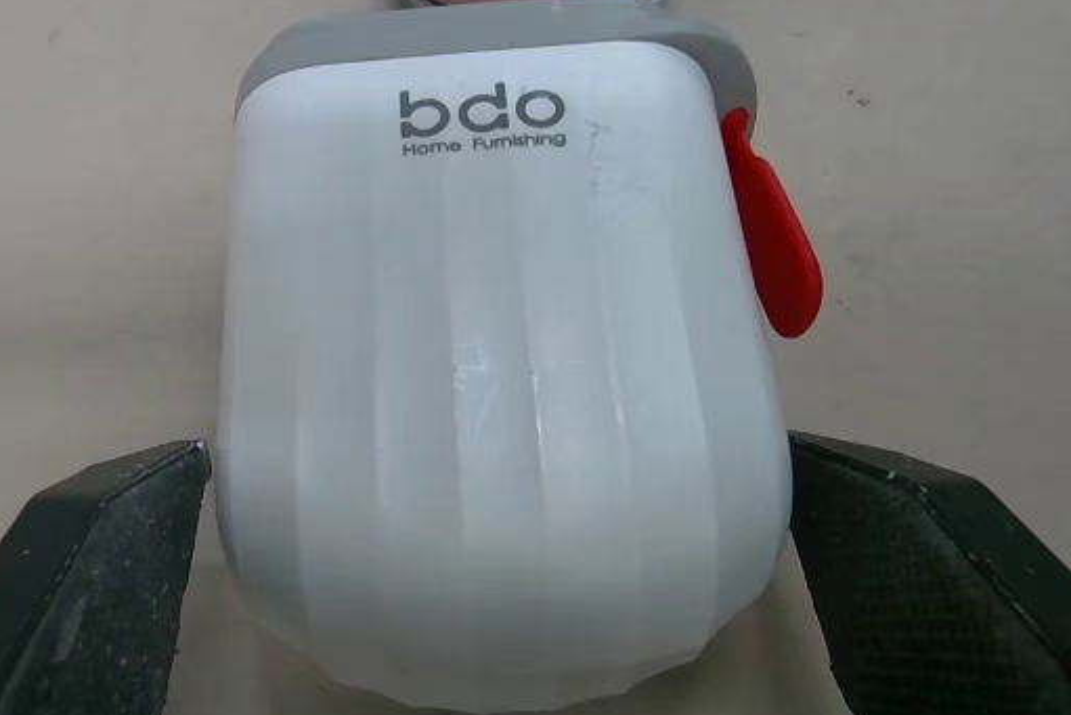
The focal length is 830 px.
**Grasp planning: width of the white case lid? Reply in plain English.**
The white case lid has a width of 0.057 m.

